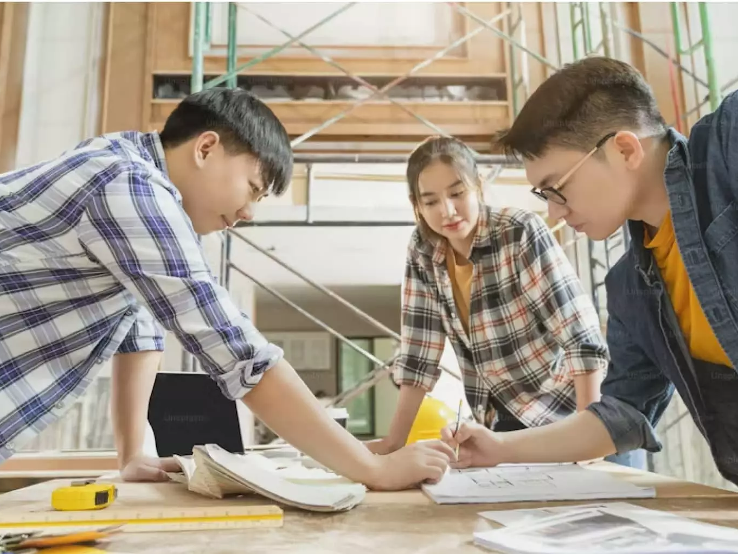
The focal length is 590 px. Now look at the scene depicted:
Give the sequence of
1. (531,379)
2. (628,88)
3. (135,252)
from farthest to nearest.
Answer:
(531,379), (628,88), (135,252)

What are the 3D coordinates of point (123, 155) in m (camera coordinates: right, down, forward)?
(-0.30, -0.15, 0.71)

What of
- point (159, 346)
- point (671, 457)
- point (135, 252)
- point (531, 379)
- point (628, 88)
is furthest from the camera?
point (671, 457)

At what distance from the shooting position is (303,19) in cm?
262

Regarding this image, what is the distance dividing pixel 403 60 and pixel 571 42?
75 centimetres

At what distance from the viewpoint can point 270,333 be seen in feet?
11.7

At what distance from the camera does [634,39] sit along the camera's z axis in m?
2.55

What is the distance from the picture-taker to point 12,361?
0.68 meters

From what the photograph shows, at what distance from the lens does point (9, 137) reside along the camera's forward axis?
7.97 feet

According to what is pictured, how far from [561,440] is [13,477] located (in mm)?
1651

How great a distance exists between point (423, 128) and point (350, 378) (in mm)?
1734

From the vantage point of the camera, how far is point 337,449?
675 mm

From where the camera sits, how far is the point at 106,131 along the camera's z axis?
95.4 inches

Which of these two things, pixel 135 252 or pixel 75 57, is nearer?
pixel 135 252

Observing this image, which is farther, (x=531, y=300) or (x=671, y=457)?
(x=671, y=457)

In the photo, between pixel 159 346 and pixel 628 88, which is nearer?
pixel 628 88

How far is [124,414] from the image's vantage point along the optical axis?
0.96 m

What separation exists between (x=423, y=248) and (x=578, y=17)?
1.89m

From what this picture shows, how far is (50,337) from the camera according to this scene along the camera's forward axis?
2.35 feet

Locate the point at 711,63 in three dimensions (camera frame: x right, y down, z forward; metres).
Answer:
(1.13, -0.70, 1.98)

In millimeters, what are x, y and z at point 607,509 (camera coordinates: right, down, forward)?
(221, 216, 557)

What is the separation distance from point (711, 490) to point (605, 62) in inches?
21.1

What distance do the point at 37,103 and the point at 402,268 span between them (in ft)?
5.71
